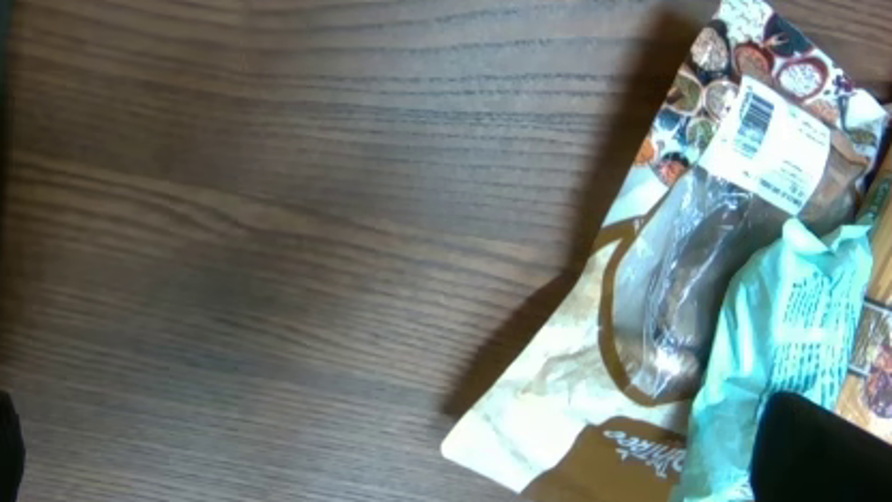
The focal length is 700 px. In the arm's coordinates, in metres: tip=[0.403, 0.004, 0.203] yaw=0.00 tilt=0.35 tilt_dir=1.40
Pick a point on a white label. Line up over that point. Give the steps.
White label: pixel (768, 149)
Going straight down, the gripper lands at: (347, 208)
Error right in the picture ≈ 0.162 m
Error up in the picture ≈ 0.030 m
Picture right, in the arm's axes = (cos(yaw), sin(yaw)) = (cos(0.00), sin(0.00)) = (1.000, 0.000)
Picture up, in the arm's axes = (-sin(yaw), cos(yaw)) = (0.000, 1.000)
Move = error right × picture right + error up × picture up = 0.162 × (1.000, 0.000) + 0.030 × (0.000, 1.000) = (0.162, 0.030) m
Target = tip + move = (0.403, 0.004) + (0.162, 0.030) = (0.565, 0.034) m
Length of the move = √(0.162² + 0.030²) = 0.165 m
Lined up before the move (within 0.02 m)? 0.165 ≥ 0.02, so no
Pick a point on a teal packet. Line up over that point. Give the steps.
Teal packet: pixel (796, 290)
Going straight down, the gripper lands at: (347, 208)
Error right in the picture ≈ 0.169 m
Error up in the picture ≈ -0.023 m
Picture right, in the arm's axes = (cos(yaw), sin(yaw)) = (cos(0.00), sin(0.00)) = (1.000, 0.000)
Picture up, in the arm's axes = (-sin(yaw), cos(yaw)) = (0.000, 1.000)
Move = error right × picture right + error up × picture up = 0.169 × (1.000, 0.000) + (-0.023) × (0.000, 1.000) = (0.169, -0.023) m
Target = tip + move = (0.403, 0.004) + (0.169, -0.023) = (0.572, -0.019) m
Length of the move = √(0.169² + (-0.023)²) = 0.171 m
Lined up before the move (within 0.02 m)? 0.171 ≥ 0.02, so no
